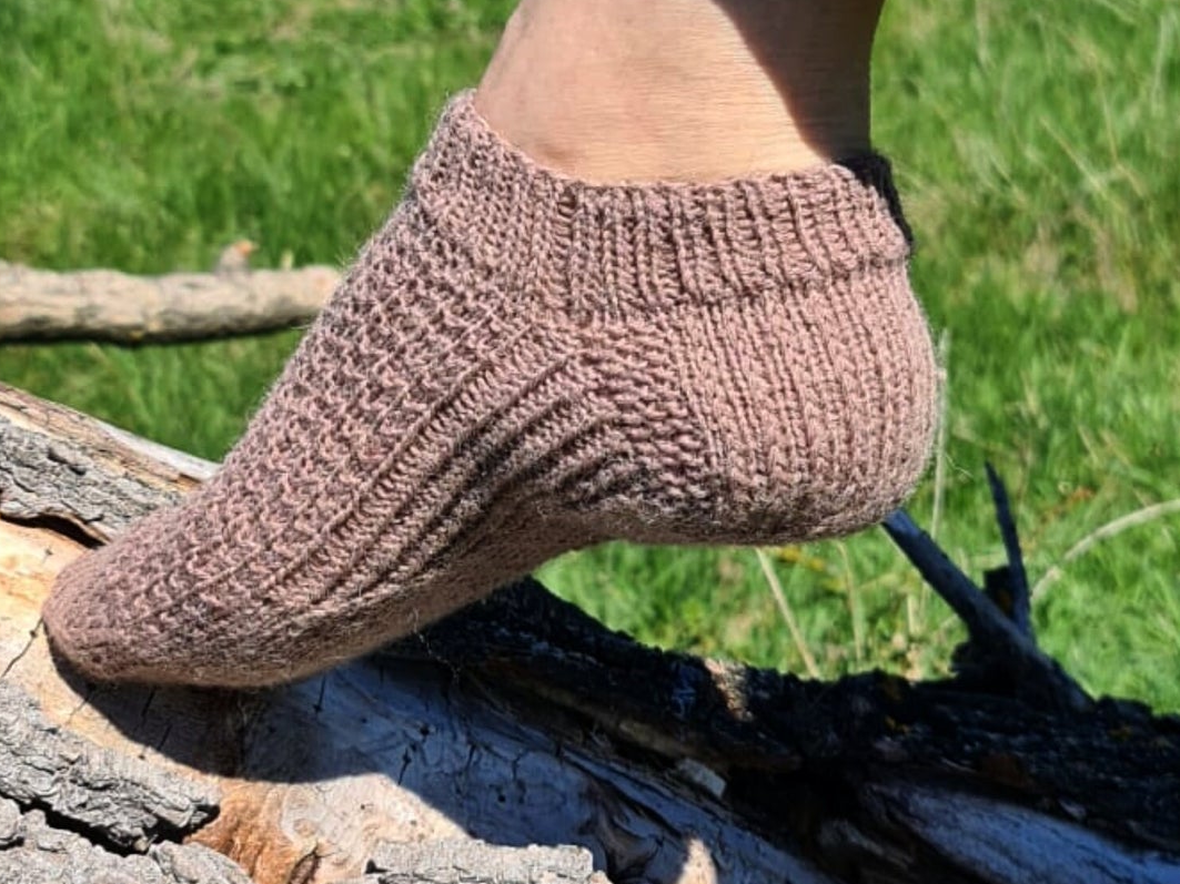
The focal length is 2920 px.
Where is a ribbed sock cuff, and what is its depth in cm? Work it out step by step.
Position in the image: (647, 222)
Edges: (407, 193), (907, 246)
Size in the image = √((907 - 407)² + (246 - 193)²) = 503 px
True size ≈ 12.2 cm
Distance = focal length × true size / size in the image = 2920 × 12.2 / 503 = 70.8 cm
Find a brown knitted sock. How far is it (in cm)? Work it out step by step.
Position in the image: (531, 408)
Edges: (43, 613), (909, 242)
Size in the image = √((909 - 43)² + (613 - 242)²) = 942 px
True size ≈ 23.7 cm
Distance = focal length × true size / size in the image = 2920 × 23.7 / 942 = 73.5 cm
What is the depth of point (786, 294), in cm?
71.1
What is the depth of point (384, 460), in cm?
75.0
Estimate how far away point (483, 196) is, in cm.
72.1
